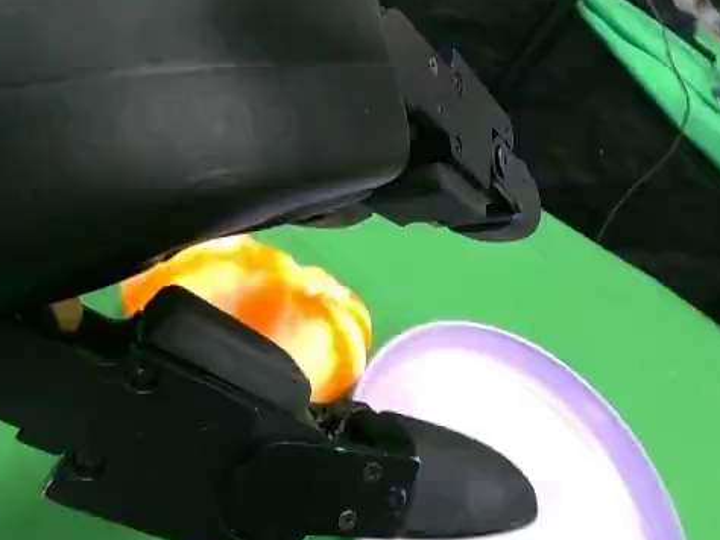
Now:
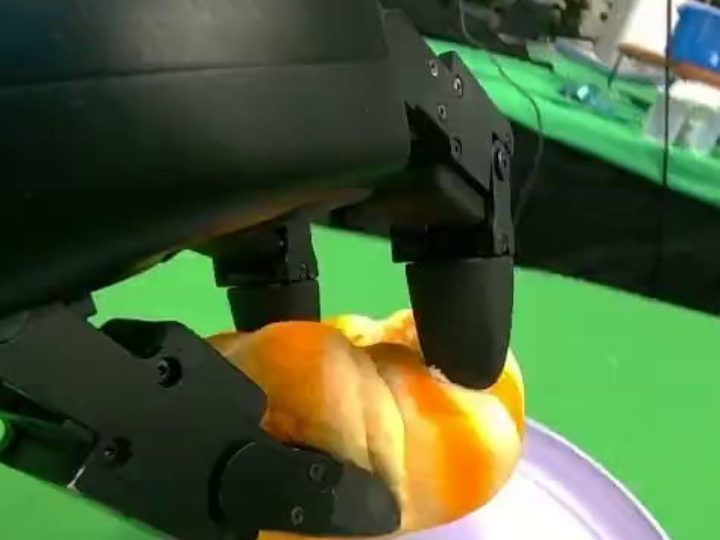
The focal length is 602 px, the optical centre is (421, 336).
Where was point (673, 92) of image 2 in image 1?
out of view
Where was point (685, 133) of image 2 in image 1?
out of view
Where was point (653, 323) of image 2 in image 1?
[716, 351]
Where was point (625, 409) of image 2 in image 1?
[671, 419]
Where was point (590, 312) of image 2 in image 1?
[667, 322]
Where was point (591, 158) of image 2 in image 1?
[716, 171]
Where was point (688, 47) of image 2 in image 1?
out of view
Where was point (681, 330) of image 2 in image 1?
out of view
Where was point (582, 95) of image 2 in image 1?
out of view
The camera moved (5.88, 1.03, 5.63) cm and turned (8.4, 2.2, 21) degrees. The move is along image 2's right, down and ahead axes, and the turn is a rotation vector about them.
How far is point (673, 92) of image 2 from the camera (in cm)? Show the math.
Same point in image 1: out of view, so can't triangulate
Depth ≈ 83.0 cm
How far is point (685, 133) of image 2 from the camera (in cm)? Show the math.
Same point in image 1: out of view, so can't triangulate
Depth ≈ 84.1 cm
